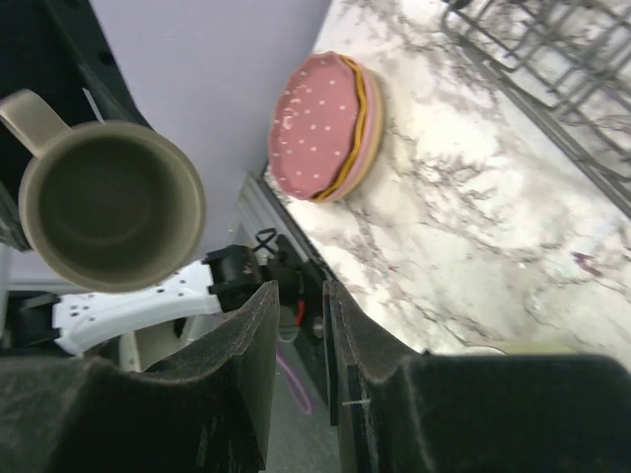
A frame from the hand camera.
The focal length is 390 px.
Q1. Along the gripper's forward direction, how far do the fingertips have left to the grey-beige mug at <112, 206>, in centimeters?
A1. Roughly 4.5 cm ahead of the tips.

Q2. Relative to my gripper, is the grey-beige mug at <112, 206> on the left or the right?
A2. It's left for the grey-beige mug at <112, 206>.

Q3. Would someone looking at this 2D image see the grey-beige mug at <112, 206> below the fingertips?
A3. No.

